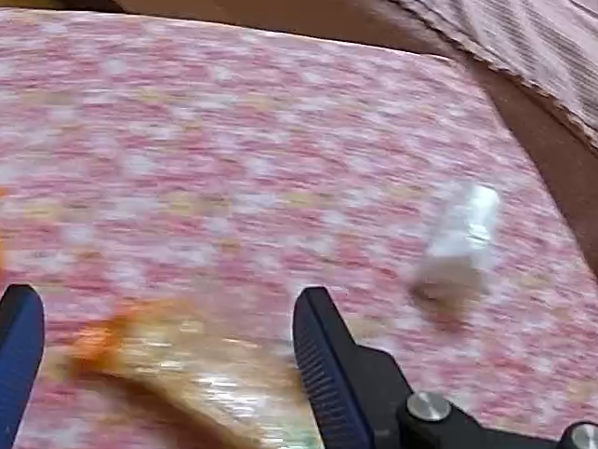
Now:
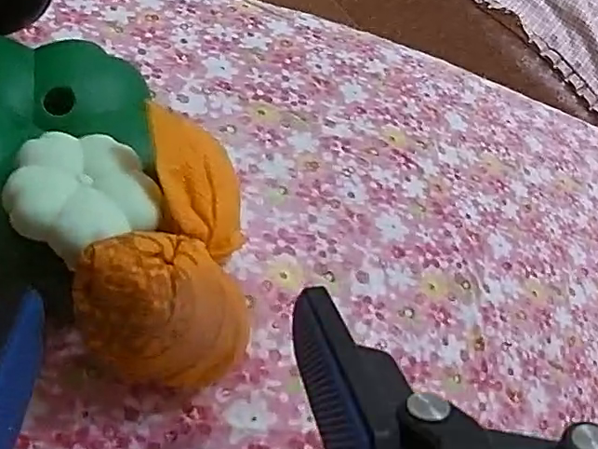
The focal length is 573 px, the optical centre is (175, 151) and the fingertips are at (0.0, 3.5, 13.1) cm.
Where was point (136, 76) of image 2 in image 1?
out of view
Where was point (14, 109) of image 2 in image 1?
out of view
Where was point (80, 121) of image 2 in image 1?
out of view
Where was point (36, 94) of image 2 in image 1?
out of view
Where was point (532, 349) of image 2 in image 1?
[295, 248]
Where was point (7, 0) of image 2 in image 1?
out of view
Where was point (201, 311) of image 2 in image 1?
out of view
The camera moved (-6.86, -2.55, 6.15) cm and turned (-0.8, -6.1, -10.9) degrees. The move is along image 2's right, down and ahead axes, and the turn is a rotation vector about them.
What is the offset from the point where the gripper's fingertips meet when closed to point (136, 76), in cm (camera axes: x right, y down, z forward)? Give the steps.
Match in image 1: out of view, so can't triangulate
Depth ≈ 18.4 cm
Right of the camera = (x - centre x) · depth / focal length = (136 - 175) · 18.4 / 573 = -1.3 cm
Down from the camera = (y - centre y) · depth / focal length = (76 - 151) · 18.4 / 573 = -2.4 cm
From the fingertips = (right, down, depth) - fingertips = (-1.3, -2.4, 18.4) - (0.0, 3.5, 13.1) = (-1.3, -5.9, 5.3) cm
Between the fingers? no
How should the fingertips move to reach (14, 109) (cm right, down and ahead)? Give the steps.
Match in image 1: out of view, so can't triangulate
Depth ≈ 15.9 cm
Right of the camera = (x - centre x) · depth / focal length = (14 - 175) · 15.9 / 573 = -4.5 cm
Down from the camera = (y - centre y) · depth / focal length = (109 - 151) · 15.9 / 573 = -1.2 cm
From the fingertips = (right, down, depth) - fingertips = (-4.5, -1.2, 15.9) - (0.0, 3.5, 13.1) = (-4.5, -4.7, 2.8) cm
Between the fingers? no
